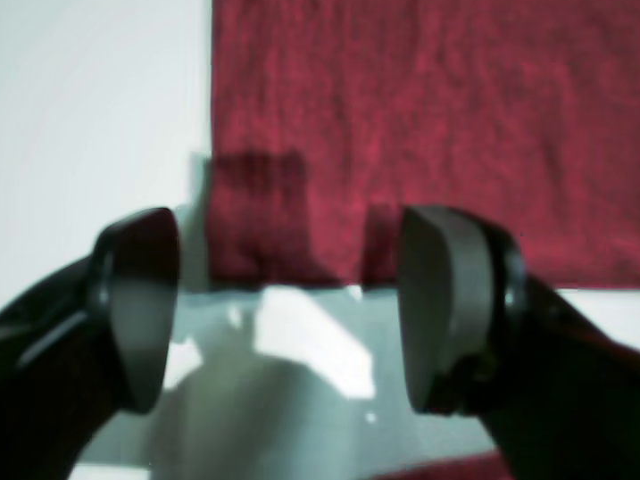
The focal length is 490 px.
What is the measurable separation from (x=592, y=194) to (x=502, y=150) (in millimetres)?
29

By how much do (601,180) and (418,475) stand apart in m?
0.102

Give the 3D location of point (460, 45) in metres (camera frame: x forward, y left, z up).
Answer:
(0.157, -0.043, 0.060)

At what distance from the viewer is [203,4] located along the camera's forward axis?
166mm

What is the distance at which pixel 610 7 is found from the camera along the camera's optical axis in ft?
0.512

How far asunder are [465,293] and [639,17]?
5.20 inches

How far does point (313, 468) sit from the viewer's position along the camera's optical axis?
141 millimetres

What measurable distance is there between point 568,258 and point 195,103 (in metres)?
0.125

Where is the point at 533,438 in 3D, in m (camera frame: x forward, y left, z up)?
(0.076, -0.034, -0.031)

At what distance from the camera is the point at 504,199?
149 mm

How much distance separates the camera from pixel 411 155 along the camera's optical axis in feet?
0.501

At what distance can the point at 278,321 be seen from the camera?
5.84 inches

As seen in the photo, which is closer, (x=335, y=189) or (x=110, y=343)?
(x=110, y=343)

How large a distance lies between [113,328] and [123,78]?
0.379 ft

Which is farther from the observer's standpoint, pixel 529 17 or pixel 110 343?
pixel 529 17

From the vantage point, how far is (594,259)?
14.5 cm

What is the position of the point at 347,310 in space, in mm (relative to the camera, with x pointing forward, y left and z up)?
(147, -8, -22)

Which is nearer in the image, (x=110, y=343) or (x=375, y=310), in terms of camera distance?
(x=110, y=343)

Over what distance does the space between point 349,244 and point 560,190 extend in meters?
0.065

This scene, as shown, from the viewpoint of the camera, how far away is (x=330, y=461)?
140 millimetres

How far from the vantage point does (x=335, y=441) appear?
0.464 ft
